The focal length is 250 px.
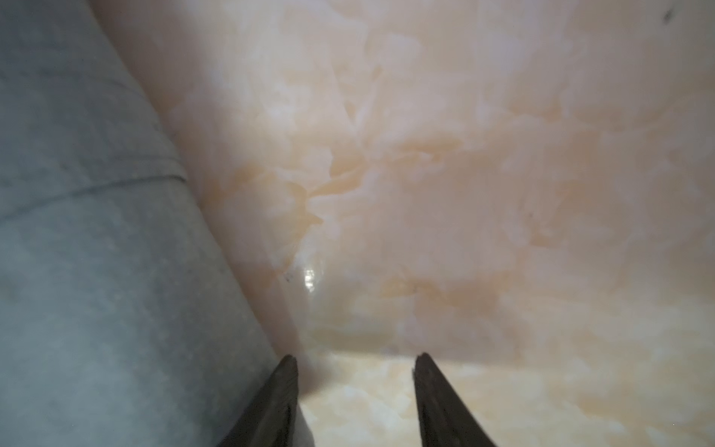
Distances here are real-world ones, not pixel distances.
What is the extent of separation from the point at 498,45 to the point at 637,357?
5.19 inches

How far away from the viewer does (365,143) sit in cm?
9.6

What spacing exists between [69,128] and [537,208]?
0.145m

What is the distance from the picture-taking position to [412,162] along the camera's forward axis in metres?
0.096

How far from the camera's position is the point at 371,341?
0.114m

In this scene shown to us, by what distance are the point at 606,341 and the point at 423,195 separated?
9.7 centimetres

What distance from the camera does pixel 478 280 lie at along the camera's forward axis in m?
0.105

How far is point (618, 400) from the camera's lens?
0.371 ft

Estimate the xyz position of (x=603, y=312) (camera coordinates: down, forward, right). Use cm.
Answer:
(3.4, 10.5, 10.1)

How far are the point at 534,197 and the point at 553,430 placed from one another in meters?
0.105

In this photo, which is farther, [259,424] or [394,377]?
[394,377]

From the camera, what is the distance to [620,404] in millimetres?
113

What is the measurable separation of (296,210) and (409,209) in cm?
4.5

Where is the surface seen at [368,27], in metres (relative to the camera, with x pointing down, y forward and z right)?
(-0.063, 0.088, 0.004)

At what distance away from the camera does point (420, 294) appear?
0.107 metres

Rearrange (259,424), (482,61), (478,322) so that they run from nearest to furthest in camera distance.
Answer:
(259,424), (482,61), (478,322)

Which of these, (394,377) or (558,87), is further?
(394,377)

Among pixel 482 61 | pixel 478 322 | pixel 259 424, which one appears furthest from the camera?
pixel 478 322

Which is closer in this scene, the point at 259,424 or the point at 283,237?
the point at 259,424

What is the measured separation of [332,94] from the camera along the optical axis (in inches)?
3.64

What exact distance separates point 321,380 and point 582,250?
12.2 cm

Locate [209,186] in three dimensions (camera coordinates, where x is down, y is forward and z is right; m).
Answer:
(-0.014, 0.102, -0.060)

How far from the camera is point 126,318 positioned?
65mm
